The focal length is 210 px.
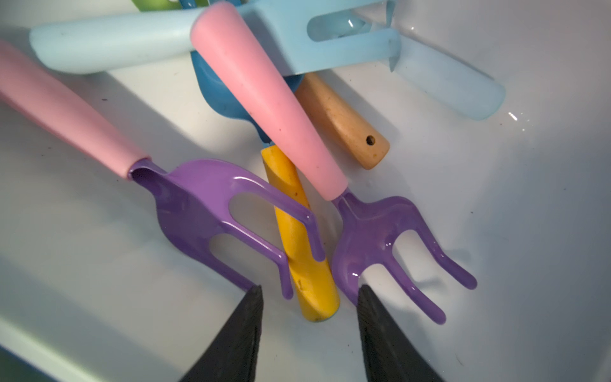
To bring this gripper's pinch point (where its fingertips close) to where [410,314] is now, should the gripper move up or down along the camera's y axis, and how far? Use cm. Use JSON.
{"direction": "down", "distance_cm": 3.8}

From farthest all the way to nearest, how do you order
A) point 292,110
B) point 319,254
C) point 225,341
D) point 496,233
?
point 496,233 → point 319,254 → point 292,110 → point 225,341

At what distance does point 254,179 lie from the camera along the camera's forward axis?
11.6cm

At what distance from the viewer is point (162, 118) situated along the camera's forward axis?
0.131m

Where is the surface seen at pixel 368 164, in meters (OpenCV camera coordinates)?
(0.040, -0.011, 0.133)

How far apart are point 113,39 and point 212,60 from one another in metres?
0.062

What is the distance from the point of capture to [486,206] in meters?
0.155

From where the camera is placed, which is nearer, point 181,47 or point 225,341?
point 225,341

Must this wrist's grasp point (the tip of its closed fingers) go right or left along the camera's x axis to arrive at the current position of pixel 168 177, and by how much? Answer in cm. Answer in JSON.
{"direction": "left", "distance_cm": 7.2}

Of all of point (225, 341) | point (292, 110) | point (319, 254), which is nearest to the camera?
point (225, 341)

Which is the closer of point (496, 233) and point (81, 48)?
point (81, 48)

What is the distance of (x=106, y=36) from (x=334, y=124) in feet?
0.407

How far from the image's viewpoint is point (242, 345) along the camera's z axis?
0.069 metres

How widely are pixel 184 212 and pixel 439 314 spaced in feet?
0.579

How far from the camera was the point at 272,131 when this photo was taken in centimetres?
10.4

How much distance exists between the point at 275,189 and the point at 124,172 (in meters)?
0.075

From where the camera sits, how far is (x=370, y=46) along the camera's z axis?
0.111 metres

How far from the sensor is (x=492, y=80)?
0.135 meters

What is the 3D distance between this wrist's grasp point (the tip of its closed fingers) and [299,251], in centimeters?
3.3

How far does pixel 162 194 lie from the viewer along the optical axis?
0.378ft

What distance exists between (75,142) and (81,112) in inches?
0.55

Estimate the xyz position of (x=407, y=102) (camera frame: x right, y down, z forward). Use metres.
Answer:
(0.071, -0.052, 0.148)

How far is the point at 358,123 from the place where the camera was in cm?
12.7

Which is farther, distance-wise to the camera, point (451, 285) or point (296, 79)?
point (451, 285)

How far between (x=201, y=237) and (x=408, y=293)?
139 millimetres

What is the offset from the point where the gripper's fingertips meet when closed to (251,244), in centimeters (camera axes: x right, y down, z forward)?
(-3.1, -1.7, 2.9)

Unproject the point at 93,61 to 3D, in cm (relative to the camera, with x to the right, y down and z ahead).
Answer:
(-11.2, -6.0, 11.3)
